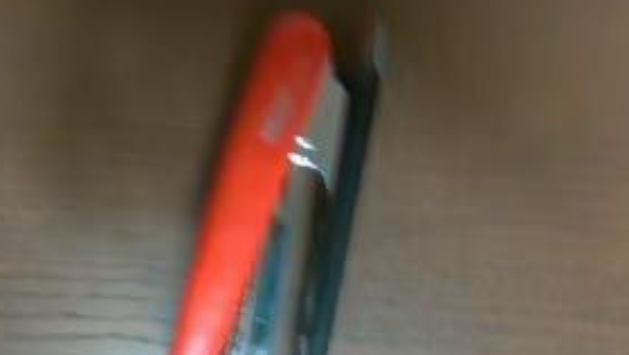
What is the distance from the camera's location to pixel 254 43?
196 mm

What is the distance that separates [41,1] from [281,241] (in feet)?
0.293

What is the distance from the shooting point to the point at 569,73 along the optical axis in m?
0.206

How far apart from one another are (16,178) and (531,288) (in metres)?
0.144

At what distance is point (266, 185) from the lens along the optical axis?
17.6 cm

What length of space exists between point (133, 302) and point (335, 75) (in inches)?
3.22

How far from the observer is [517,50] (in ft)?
0.670

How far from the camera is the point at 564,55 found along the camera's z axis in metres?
0.206

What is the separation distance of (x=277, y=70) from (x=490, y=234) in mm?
76

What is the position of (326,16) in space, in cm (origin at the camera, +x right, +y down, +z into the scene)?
(0.2, -4.2, 19.8)

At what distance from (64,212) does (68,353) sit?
39mm

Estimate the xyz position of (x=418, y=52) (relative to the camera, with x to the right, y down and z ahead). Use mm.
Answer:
(27, -33, 201)

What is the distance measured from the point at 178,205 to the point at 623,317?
127 millimetres

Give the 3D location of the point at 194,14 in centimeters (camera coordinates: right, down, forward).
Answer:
(-3.2, -4.3, 19.4)

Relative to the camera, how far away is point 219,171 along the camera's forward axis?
17.9cm

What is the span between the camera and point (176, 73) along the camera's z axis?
0.194 meters

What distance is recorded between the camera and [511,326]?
0.680ft

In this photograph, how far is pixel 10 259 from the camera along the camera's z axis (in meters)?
0.190

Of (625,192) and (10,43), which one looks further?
(625,192)
